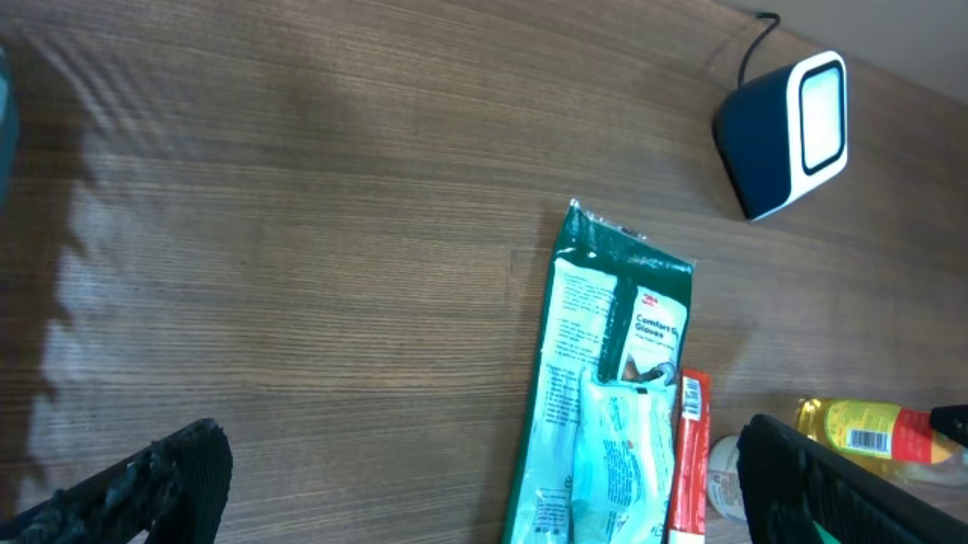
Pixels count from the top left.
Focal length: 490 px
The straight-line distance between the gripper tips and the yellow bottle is 43.1 centimetres.
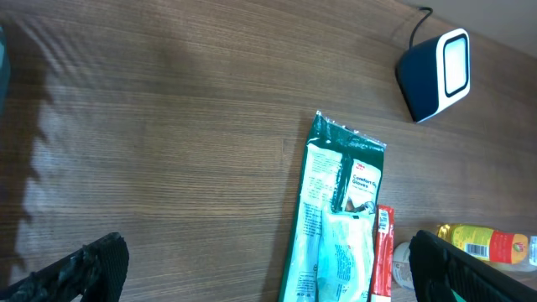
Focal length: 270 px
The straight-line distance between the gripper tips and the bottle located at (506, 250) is 42.4 centimetres.
